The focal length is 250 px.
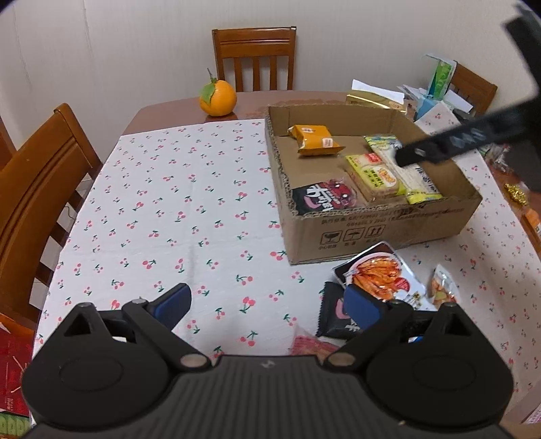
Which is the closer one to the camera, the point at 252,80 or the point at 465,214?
the point at 465,214

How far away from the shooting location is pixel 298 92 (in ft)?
1.939

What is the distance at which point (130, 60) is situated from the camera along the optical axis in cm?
91.5

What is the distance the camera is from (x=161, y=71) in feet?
3.308

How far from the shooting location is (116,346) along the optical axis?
58mm

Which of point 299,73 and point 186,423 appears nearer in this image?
point 186,423

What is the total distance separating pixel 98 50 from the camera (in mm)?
815

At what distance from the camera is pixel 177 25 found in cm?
83.6

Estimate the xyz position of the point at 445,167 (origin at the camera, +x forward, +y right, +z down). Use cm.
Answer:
(29.1, 25.7, -8.6)

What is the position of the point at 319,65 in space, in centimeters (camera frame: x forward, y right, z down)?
(108.3, 26.4, -83.6)

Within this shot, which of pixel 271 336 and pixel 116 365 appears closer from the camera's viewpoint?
pixel 116 365

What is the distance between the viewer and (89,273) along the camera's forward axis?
251mm

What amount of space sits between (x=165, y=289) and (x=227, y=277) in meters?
0.068

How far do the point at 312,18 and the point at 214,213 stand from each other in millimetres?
1171

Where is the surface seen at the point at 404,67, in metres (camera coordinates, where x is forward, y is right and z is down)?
(1.070, 0.783, -0.914)

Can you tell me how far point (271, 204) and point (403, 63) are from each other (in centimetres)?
138.6

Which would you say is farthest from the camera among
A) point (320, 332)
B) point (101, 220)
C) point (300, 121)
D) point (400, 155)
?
point (300, 121)

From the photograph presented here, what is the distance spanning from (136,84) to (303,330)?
1370mm

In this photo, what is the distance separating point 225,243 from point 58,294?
233 millimetres

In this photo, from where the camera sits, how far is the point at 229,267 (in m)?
0.264

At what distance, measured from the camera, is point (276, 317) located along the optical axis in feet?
0.749

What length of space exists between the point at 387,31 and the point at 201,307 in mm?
1478

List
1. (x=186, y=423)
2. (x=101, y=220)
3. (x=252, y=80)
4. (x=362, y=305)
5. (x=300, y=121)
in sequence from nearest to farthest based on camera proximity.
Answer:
(x=186, y=423), (x=362, y=305), (x=101, y=220), (x=300, y=121), (x=252, y=80)
